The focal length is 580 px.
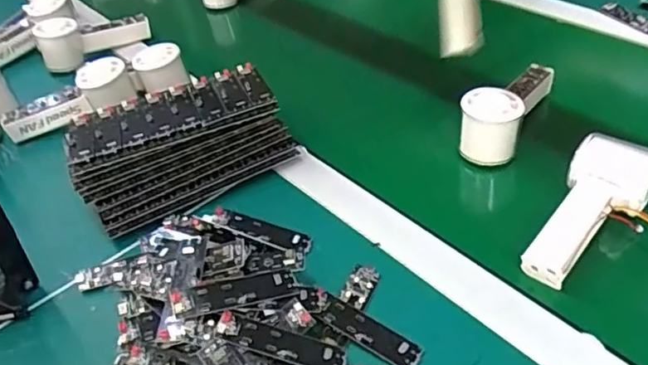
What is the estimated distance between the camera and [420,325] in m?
0.439

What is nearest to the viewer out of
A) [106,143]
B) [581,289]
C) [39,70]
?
[581,289]

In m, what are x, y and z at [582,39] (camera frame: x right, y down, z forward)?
(0.494, -0.273, 1.093)

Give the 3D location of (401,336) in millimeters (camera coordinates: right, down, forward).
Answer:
(57, 113, 428)

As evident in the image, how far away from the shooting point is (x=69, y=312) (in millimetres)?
486

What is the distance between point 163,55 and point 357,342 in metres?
0.420

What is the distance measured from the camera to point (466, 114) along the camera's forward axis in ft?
1.809

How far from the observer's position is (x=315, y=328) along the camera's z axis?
1.383ft

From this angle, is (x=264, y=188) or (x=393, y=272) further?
(x=264, y=188)

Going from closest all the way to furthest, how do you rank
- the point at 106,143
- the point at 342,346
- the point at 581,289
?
the point at 342,346 → the point at 581,289 → the point at 106,143

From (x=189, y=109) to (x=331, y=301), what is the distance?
24.6 cm

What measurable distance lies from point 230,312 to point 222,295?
0.54 inches

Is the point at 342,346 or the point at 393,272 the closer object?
the point at 342,346

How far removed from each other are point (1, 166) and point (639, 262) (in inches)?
26.84

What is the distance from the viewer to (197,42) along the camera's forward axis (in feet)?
4.179

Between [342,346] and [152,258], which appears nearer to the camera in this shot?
[342,346]

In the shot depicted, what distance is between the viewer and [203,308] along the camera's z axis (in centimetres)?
41.4

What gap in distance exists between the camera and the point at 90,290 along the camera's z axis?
0.496 meters

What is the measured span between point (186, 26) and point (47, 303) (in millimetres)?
868

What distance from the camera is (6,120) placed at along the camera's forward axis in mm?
673

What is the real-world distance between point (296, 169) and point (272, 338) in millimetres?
220

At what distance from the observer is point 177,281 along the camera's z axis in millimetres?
440

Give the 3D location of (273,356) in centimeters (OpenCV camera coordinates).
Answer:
(-3.5, 12.0, 40.1)
